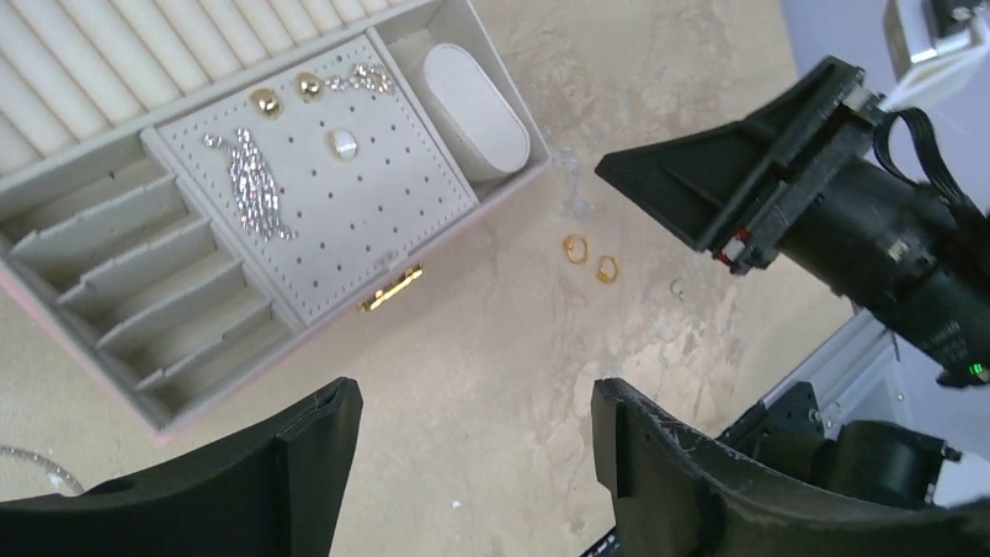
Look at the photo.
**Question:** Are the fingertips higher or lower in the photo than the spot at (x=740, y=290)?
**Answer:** Lower.

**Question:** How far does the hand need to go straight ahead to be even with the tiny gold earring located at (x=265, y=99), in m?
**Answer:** ~0.131 meters.

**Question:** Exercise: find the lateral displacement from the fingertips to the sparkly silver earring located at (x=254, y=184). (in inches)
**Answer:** Left by 3.9 inches.

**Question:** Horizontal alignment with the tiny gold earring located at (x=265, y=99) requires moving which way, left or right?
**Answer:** Left.

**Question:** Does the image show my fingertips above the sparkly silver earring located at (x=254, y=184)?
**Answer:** No.

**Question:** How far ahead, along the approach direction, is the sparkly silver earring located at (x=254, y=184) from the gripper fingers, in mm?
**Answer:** ~102 millimeters.

